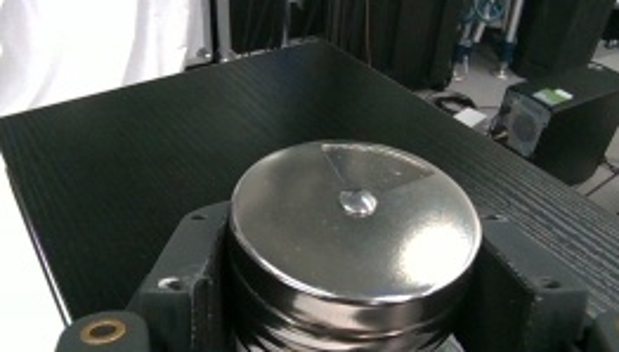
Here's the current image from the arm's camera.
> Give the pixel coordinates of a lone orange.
This photo doesn't show any lone orange.
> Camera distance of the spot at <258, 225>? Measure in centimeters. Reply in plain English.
It's roughly 7.1cm from the lens.
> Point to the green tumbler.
I don't see any green tumbler in this image.
